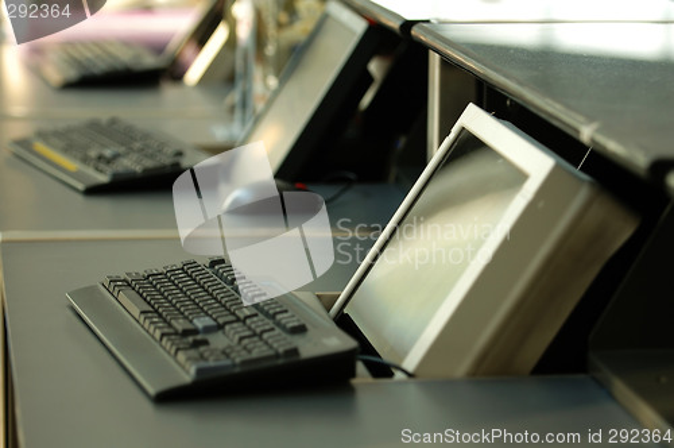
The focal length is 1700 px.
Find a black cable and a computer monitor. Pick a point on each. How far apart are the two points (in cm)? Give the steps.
Black cable: pixel (386, 363), depth ≈ 168.1 cm
Computer monitor: pixel (484, 257), depth ≈ 163.4 cm
Gap across the image ≈ 14.1 cm
Depth gap = 168.1 - 163.4 = 4.7 cm
Distance = √(gap across the image² + depth gap²) = √(14.1² + 4.7²) = 14.9 cm
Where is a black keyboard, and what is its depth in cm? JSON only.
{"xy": [210, 331], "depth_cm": 167.0}
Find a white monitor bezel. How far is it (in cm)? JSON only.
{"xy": [481, 274], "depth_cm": 162.7}
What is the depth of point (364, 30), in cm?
235.3
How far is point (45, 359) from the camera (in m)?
1.681
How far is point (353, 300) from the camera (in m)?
1.860
